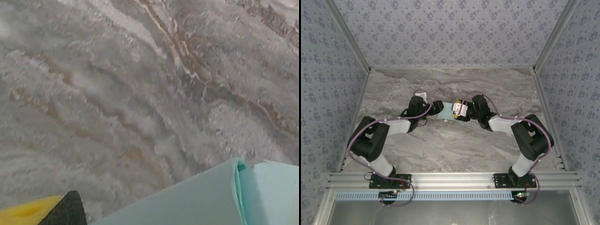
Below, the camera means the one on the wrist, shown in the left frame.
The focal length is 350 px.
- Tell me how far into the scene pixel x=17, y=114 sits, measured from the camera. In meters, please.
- Around 0.163 meters
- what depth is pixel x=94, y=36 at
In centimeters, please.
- Around 19.5 centimeters
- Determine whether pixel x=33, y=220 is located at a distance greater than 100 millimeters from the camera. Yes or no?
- No
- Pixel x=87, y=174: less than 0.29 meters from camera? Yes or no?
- Yes
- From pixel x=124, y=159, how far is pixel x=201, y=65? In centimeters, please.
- Around 8.7 centimeters
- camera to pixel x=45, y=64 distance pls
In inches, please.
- Around 6.9 inches
